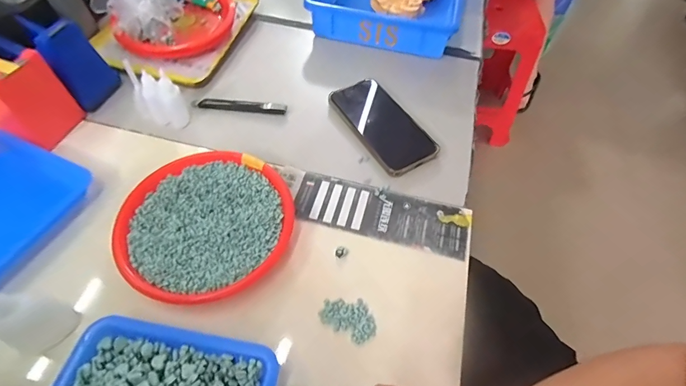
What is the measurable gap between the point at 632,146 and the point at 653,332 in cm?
82.4

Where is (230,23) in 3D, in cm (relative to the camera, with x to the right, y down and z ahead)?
(-18.7, -28.3, 61.6)

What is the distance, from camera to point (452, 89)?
1.835ft

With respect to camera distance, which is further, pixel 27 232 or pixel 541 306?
pixel 541 306

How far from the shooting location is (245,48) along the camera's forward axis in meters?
0.61

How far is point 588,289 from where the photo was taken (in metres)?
1.72

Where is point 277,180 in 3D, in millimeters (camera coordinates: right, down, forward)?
(-76, -14, 426)

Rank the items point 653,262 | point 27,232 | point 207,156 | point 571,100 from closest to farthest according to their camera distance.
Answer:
1. point 207,156
2. point 27,232
3. point 653,262
4. point 571,100

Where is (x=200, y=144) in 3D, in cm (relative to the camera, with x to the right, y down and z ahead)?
(-18.8, -6.5, 48.6)

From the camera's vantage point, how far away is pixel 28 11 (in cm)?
51.7

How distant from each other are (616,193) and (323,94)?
177.0 cm

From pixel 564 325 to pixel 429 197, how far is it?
165.3cm

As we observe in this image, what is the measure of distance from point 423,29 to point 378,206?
0.32m

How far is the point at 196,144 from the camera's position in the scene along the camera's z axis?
0.48 m

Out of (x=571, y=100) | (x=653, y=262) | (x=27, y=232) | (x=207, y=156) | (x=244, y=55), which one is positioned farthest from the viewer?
(x=571, y=100)

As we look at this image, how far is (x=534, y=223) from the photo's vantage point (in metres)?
1.84

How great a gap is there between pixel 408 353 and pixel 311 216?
17.5 centimetres

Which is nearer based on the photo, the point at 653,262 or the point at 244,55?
the point at 244,55

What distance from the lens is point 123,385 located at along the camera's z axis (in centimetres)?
29.1

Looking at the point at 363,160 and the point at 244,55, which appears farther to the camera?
the point at 244,55

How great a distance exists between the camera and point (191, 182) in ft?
1.39

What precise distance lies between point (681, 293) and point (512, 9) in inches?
53.54

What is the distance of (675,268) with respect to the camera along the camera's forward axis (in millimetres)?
1563
